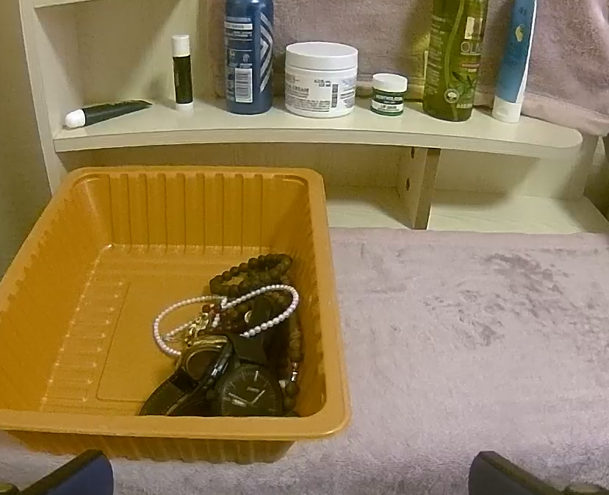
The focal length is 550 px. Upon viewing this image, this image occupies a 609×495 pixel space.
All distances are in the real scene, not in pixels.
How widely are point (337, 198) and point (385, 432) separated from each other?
299mm

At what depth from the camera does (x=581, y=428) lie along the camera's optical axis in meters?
0.319

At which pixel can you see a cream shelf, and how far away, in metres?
(320, 133), 0.459 metres

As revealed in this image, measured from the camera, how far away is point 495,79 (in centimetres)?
51.6

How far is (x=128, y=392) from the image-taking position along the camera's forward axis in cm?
32.8

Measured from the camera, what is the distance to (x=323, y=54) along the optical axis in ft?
1.487

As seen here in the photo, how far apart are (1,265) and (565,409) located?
0.640 m

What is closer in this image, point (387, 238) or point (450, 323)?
point (450, 323)

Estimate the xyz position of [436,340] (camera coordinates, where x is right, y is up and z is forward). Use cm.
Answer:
(9.5, -6.5, 38.4)

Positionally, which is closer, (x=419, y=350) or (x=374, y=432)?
(x=374, y=432)

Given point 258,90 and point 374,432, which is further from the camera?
point 258,90

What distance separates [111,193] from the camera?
0.436 m

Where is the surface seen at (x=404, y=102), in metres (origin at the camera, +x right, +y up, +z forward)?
(0.097, 0.144, 0.525)

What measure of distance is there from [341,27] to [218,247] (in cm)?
23.3

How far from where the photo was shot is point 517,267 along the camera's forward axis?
1.541ft

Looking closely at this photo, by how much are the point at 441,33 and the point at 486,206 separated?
0.204 meters

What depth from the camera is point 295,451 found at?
0.300 metres

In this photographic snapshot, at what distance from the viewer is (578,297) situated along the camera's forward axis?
1.440ft
